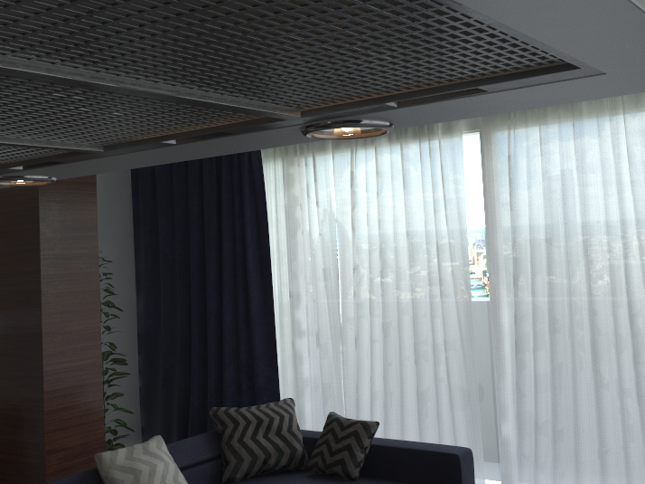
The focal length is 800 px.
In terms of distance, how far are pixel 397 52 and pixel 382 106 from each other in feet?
0.32

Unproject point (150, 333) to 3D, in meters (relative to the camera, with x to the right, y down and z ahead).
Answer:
(-1.51, 0.80, 7.20)

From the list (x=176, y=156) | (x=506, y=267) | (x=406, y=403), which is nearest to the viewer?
(x=176, y=156)

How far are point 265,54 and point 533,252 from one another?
194 inches

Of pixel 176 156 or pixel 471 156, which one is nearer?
pixel 176 156

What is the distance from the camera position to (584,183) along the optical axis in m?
4.76

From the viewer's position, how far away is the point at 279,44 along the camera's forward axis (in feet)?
0.92

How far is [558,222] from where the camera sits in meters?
4.94

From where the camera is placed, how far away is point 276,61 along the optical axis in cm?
30

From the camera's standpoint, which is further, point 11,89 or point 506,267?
point 506,267

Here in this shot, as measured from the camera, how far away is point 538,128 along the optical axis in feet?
16.4

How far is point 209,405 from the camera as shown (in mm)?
6713

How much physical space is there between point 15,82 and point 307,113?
0.47ft

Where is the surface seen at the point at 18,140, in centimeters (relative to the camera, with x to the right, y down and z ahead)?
(-17, -6, 47)

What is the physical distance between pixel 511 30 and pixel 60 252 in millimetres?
5564

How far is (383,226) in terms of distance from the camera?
574 centimetres

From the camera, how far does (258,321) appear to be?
6434mm

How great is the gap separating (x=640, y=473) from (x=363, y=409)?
2005 mm

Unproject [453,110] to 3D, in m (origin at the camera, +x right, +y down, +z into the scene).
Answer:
(0.07, -0.07, 0.41)

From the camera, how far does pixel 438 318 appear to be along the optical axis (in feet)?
18.2

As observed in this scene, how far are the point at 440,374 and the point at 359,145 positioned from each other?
175cm

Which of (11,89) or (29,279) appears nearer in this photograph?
(11,89)

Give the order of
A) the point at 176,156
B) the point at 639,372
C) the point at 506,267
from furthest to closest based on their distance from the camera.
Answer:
the point at 506,267 > the point at 639,372 > the point at 176,156
